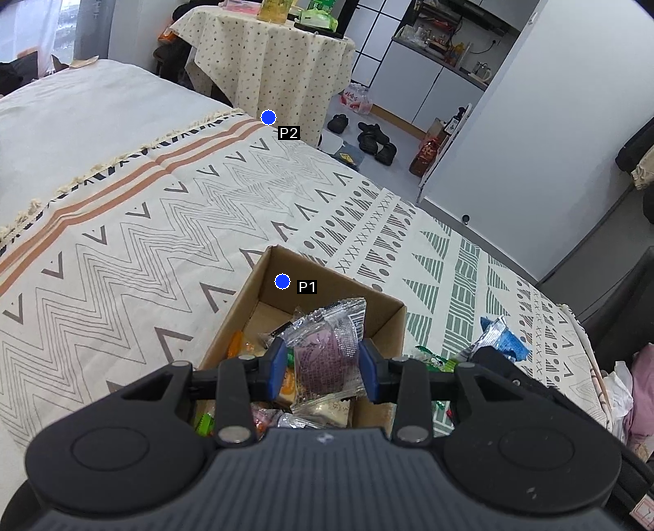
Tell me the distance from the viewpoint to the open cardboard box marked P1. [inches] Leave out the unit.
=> 12.3
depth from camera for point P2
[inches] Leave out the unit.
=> 31.2
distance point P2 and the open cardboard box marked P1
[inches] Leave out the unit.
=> 26.5
